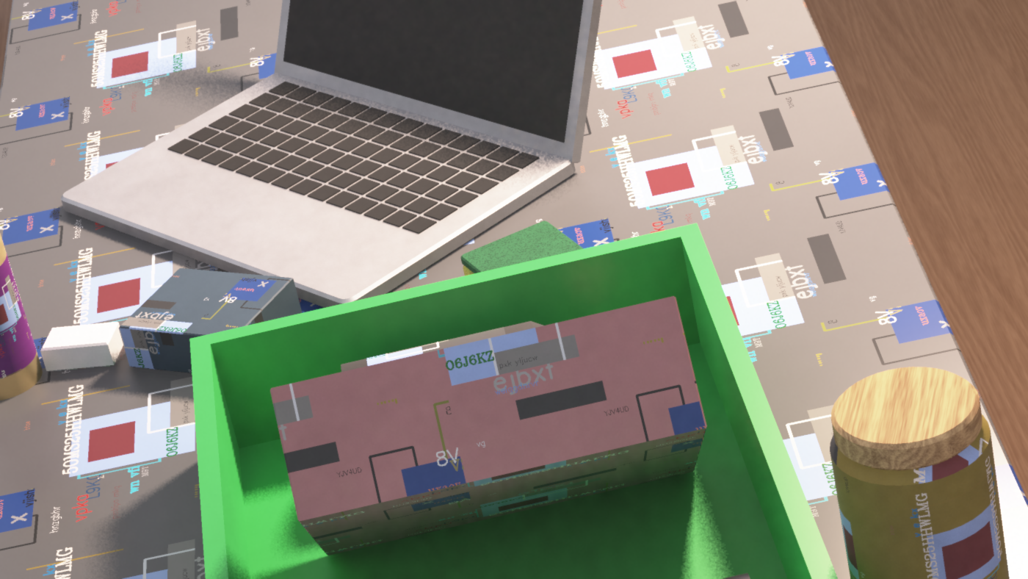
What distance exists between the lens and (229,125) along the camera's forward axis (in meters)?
2.132

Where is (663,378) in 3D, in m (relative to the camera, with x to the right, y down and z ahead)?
(0.074, 0.044, 1.496)

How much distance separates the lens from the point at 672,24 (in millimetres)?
2170

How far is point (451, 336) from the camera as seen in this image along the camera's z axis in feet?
5.747

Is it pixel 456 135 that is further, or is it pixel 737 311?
pixel 456 135

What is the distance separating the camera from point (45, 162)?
2167 mm

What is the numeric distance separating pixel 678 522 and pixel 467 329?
203mm

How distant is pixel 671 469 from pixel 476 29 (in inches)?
20.14

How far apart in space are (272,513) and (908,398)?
427mm

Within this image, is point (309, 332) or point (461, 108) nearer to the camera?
point (309, 332)

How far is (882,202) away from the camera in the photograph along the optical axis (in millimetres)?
1886

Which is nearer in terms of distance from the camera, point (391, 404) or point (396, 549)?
point (391, 404)

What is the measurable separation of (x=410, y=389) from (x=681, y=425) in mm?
135

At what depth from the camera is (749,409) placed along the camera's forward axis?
5.138ft

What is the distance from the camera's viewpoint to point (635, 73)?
2.112 m

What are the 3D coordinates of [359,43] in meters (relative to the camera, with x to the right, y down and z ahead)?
(-0.109, -0.173, 2.131)

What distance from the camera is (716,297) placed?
1.672 meters
